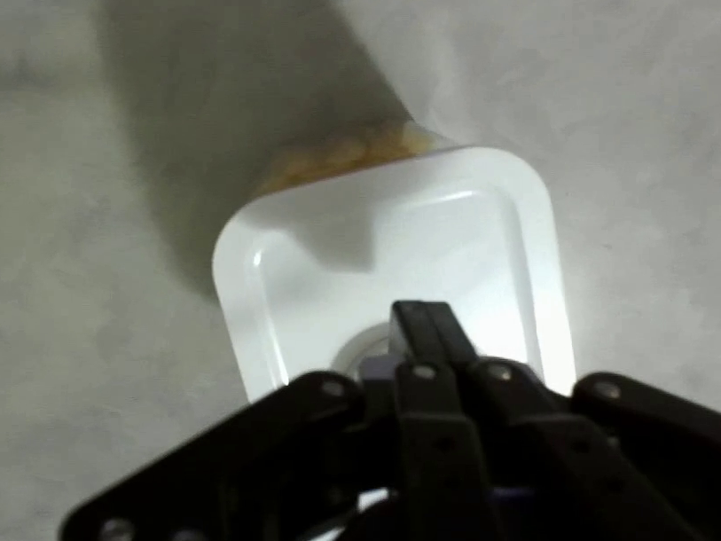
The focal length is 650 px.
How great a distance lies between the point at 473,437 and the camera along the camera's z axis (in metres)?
0.101

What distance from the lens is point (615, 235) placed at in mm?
382

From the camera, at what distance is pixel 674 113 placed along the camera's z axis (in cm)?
36.1

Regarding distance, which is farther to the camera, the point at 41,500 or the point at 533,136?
the point at 41,500

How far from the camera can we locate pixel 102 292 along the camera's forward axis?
14.45 inches

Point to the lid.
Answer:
(443,241)

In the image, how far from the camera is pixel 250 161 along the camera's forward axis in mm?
350

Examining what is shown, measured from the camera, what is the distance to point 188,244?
1.188 feet

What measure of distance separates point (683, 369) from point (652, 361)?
2.1 cm

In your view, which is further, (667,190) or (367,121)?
(667,190)

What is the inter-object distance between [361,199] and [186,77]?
16.1cm

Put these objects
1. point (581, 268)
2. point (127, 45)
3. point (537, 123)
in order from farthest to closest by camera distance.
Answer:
point (581, 268) > point (537, 123) > point (127, 45)

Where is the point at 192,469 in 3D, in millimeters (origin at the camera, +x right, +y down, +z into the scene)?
(-25, 30, 95)

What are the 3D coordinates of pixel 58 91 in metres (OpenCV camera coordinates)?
(-0.157, -0.093, 0.329)

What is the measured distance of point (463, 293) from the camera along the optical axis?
0.820ft

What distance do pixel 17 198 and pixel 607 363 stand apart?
0.358 meters

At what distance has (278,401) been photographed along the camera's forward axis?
0.377 feet

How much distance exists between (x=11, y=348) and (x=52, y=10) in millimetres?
194
